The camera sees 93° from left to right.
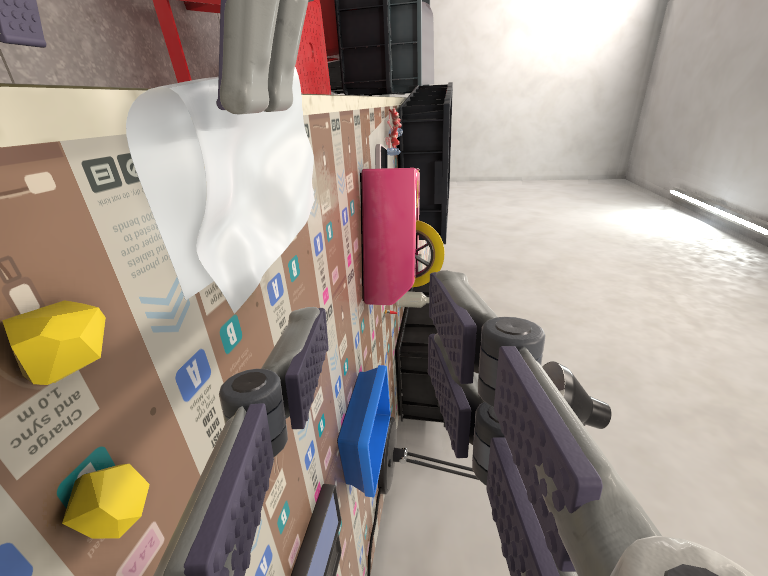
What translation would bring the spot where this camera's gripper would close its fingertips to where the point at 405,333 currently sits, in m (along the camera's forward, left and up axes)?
(0.905, -0.063, -0.108)

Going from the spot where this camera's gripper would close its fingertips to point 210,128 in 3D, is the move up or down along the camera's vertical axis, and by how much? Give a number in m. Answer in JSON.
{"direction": "up", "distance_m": 0.096}

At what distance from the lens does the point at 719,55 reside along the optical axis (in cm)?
272.5

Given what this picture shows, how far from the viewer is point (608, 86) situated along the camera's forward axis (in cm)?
380.2

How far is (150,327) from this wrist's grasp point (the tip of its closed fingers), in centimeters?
11.8

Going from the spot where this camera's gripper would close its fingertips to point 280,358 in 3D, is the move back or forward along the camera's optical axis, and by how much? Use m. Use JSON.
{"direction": "back", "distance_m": 0.024}

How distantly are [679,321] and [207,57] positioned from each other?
2.160 m

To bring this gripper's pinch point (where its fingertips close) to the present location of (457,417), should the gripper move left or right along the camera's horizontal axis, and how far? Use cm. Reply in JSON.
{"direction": "right", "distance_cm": 2.3}

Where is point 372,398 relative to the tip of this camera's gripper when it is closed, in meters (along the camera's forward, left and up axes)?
(0.394, 0.015, -0.137)

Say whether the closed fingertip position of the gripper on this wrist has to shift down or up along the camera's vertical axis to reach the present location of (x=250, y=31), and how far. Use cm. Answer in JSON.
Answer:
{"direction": "up", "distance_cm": 11.0}

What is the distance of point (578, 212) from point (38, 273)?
3.508 meters

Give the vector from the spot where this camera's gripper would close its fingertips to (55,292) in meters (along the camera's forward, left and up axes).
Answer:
(0.002, 0.116, 0.020)

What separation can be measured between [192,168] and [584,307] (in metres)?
1.864

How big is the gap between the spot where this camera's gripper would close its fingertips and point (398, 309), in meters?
0.896

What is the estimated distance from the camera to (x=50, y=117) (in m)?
0.127

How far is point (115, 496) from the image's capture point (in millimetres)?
143

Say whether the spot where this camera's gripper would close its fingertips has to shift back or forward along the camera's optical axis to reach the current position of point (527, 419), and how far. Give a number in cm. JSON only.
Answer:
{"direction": "back", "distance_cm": 6.2}

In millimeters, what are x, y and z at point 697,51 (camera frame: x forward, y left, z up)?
(2977, -2561, 1932)

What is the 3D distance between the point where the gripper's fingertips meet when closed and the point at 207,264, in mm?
109

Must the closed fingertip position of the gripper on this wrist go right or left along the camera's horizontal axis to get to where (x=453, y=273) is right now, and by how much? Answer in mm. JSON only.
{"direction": "right", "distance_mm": 27}
